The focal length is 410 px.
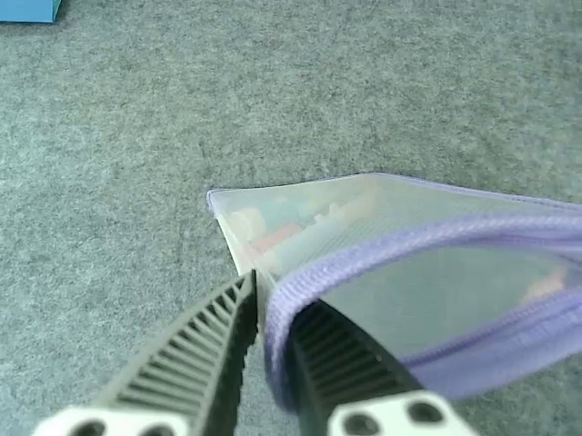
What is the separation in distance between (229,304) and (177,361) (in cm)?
2.6

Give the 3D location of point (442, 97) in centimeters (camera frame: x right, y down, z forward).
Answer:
(12.3, -9.7, 33.1)

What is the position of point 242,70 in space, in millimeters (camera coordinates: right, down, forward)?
(-39, -124, 345)

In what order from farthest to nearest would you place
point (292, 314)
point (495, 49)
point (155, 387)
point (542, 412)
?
1. point (495, 49)
2. point (542, 412)
3. point (292, 314)
4. point (155, 387)

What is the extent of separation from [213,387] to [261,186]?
0.235 m

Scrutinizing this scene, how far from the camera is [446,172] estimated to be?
31.1cm

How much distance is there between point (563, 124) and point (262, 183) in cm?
23.8

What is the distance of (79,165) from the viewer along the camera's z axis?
1.059 feet

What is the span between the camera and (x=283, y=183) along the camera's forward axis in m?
0.313

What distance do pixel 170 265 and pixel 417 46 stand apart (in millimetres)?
268

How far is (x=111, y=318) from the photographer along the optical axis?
28.7 cm

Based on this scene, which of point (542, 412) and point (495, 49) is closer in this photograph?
point (542, 412)

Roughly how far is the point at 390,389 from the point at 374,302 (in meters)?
0.181

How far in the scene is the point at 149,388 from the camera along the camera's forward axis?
0.085m

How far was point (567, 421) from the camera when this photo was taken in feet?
0.848

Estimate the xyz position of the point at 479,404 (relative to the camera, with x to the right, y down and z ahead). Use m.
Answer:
(0.122, 0.120, 0.264)

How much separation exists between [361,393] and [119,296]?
0.247 m

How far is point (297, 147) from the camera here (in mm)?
322

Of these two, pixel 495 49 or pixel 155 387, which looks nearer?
pixel 155 387

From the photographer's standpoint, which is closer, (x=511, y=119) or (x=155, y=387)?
(x=155, y=387)

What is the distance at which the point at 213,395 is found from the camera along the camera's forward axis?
8.2 centimetres

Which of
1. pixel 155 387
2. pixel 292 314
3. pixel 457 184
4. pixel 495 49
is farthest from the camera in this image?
pixel 495 49

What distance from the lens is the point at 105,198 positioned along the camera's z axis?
314 millimetres
